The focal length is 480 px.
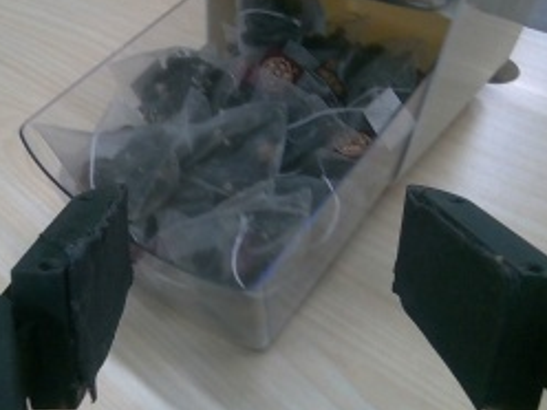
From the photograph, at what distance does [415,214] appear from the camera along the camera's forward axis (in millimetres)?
97

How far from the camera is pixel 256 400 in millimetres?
182

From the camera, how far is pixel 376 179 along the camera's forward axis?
0.681ft

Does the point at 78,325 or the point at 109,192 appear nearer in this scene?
the point at 78,325

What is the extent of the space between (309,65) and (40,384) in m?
0.190

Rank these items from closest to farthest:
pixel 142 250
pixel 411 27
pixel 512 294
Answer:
1. pixel 512 294
2. pixel 142 250
3. pixel 411 27

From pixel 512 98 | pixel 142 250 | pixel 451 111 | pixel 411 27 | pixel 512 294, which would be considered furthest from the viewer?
pixel 512 98

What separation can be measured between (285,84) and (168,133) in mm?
67

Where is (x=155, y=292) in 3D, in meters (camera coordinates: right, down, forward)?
(-0.050, 0.037, 0.199)

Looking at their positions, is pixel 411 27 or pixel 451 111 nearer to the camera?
pixel 411 27

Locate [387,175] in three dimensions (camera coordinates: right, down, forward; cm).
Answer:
(4.9, -1.3, 21.7)

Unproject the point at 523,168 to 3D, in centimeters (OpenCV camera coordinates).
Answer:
(13.9, -2.1, 28.3)

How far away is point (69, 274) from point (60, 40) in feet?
1.106

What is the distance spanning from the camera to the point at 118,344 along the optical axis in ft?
0.622

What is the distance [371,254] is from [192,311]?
0.297ft

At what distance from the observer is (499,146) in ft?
0.966

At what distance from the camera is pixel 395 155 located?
216 mm

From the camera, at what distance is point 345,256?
0.755 ft

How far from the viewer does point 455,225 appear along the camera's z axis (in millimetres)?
87

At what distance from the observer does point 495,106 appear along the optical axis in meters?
0.323

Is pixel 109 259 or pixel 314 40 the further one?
pixel 314 40

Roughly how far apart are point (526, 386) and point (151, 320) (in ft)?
0.497
